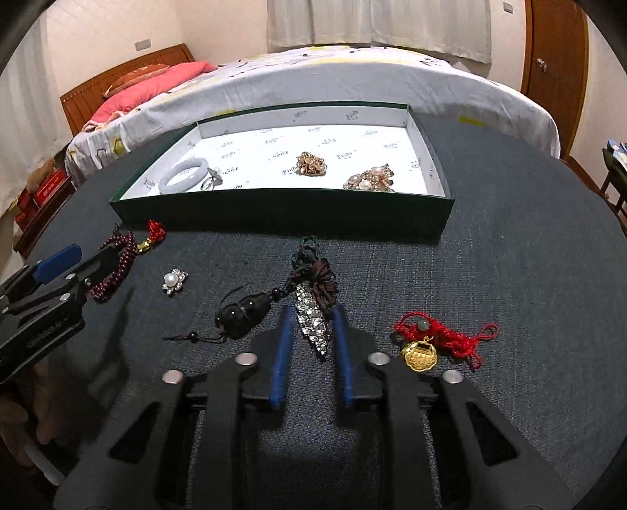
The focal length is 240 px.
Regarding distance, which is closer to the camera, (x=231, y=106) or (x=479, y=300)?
(x=479, y=300)

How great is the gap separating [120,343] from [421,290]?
0.693ft

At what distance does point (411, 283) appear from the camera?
138 mm

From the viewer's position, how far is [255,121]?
31.1 centimetres

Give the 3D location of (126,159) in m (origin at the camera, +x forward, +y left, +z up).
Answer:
(0.430, 0.461, 0.232)

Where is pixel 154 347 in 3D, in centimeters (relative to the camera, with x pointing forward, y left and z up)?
(12.4, 10.3, -6.2)

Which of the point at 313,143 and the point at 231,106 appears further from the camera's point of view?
the point at 231,106

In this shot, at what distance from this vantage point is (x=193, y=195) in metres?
0.165

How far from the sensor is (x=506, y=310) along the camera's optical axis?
4.47 inches

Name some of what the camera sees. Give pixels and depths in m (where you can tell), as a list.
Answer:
- black gourd pendant [243,316]: 0.122 m
- pearl cluster brooch [370,179]: 0.179 m
- dark desk [510,255]: 0.139 m
- small pearl brooch [174,280]: 0.151 m
- red cord [455,341]
- green tray [274,214]: 0.168 m

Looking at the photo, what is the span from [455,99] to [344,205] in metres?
0.445

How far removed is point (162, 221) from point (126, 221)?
72mm

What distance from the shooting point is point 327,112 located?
0.942 feet

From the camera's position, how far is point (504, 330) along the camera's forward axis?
0.106 metres

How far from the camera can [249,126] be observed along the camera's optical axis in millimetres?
318

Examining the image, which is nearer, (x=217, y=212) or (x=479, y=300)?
(x=479, y=300)

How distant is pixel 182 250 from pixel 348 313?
140mm

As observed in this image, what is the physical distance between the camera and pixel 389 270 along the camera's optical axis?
14.5 centimetres
